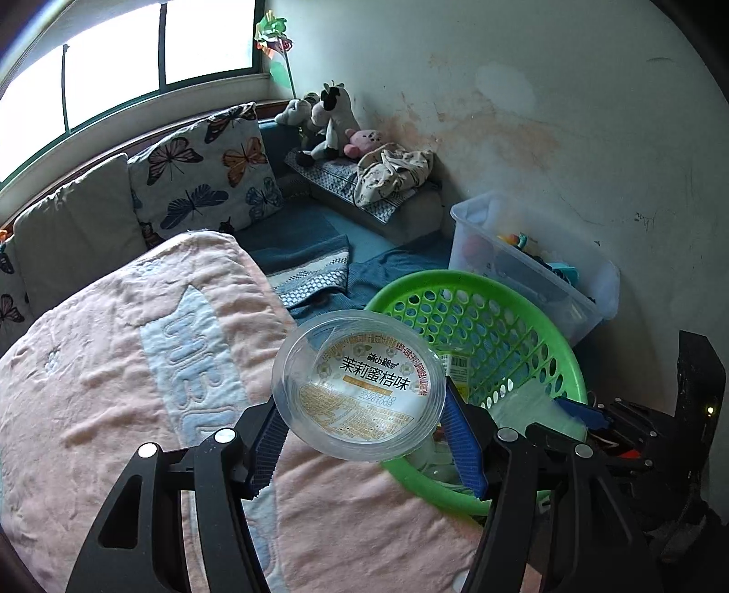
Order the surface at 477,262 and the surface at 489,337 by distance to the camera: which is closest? The surface at 489,337
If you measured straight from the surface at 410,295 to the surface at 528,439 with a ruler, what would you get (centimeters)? 25.1 cm
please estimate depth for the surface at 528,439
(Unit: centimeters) 7.4 cm
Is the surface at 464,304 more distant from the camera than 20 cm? Yes
